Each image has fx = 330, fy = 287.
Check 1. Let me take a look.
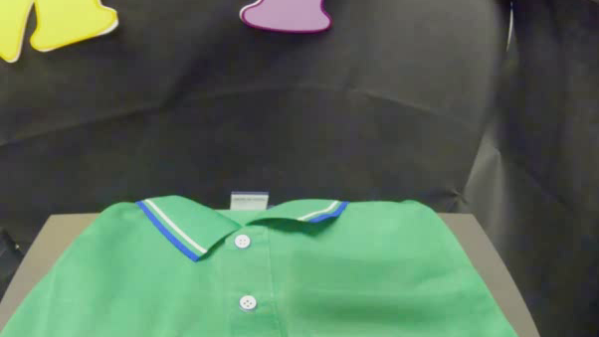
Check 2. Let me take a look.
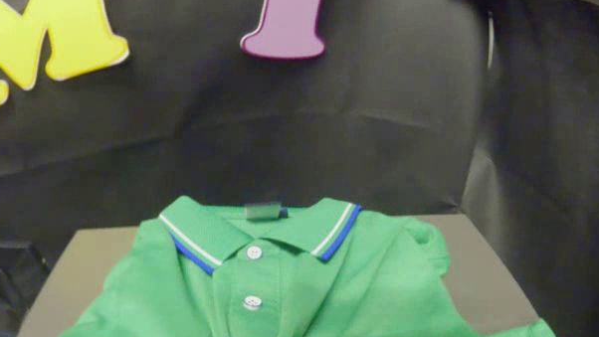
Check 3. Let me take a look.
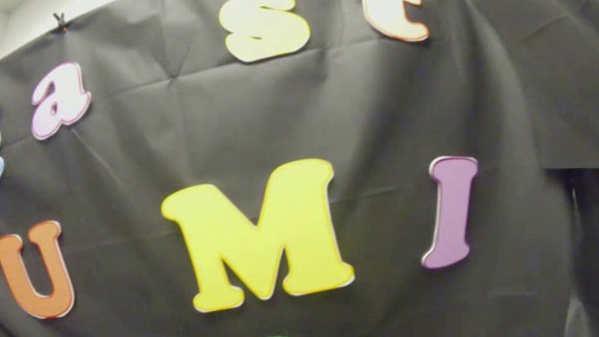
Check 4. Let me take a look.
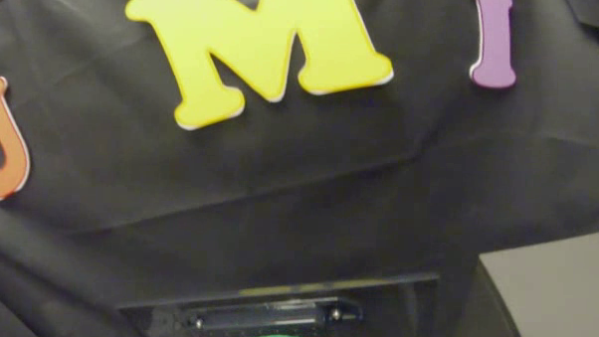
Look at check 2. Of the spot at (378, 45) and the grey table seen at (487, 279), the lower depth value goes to the grey table seen at (487, 279).
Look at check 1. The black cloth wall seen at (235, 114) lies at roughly 597 mm from the camera.
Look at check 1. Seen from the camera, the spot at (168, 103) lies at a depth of 546 mm.
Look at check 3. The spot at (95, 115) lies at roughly 675 mm from the camera.
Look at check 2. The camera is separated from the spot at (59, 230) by 613 mm.
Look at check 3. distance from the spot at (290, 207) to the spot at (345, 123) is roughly 237 mm
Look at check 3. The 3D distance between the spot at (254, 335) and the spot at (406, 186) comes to 530 mm.
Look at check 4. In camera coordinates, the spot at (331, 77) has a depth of 516 mm.
